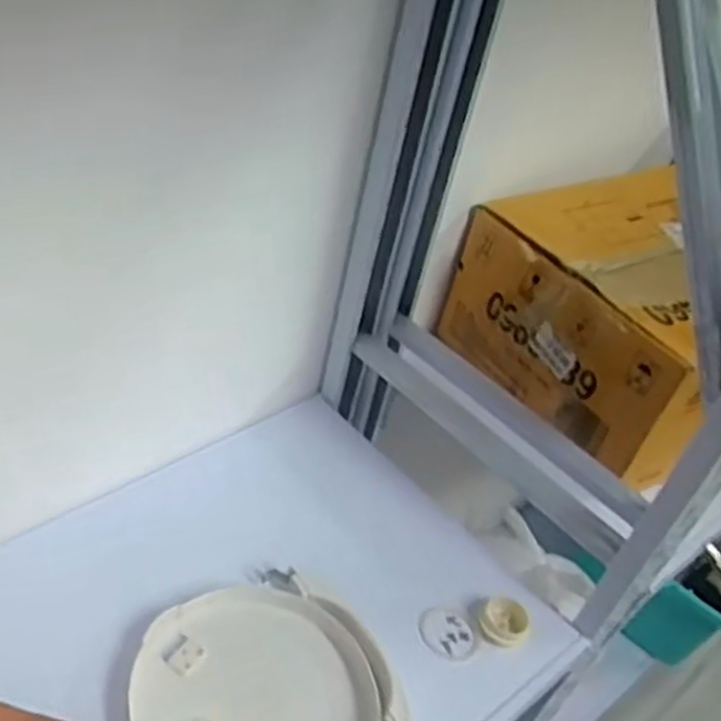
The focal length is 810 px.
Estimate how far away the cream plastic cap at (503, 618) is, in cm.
77.1
